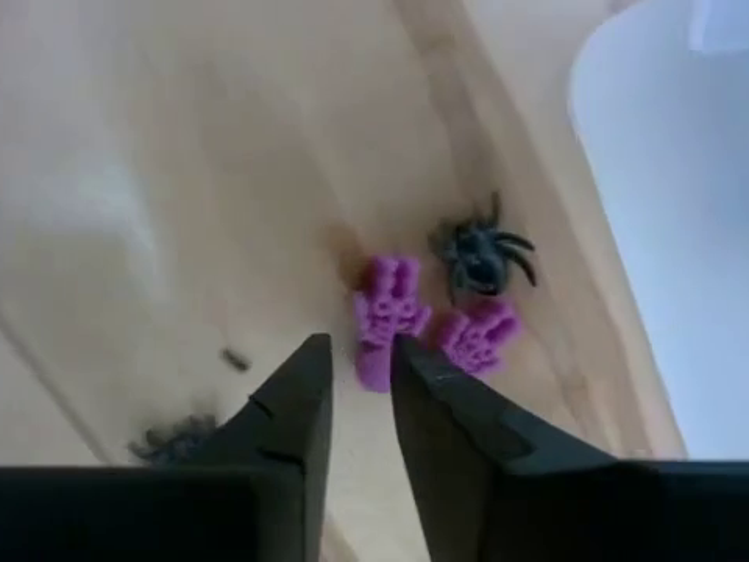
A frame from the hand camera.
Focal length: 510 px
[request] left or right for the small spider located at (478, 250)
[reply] right
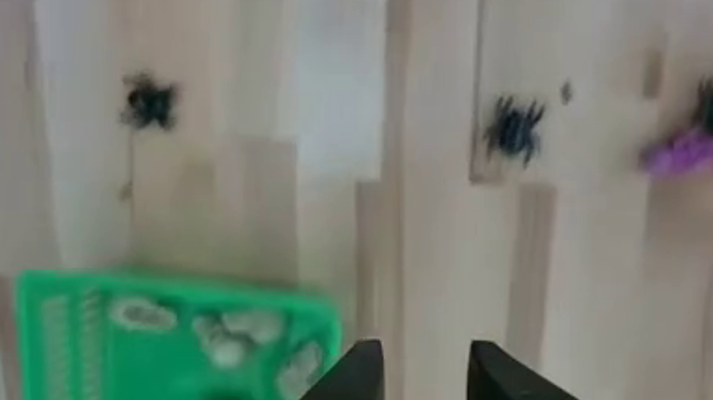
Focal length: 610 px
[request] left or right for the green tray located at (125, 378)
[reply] left
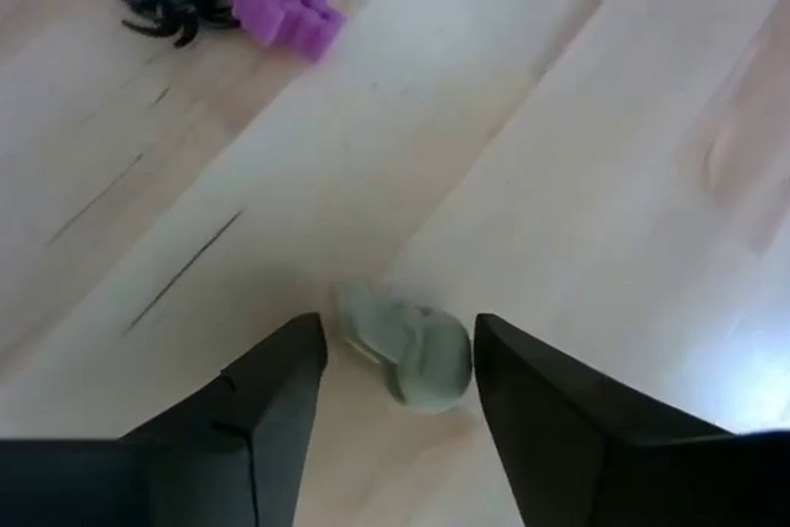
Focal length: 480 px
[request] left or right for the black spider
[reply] left
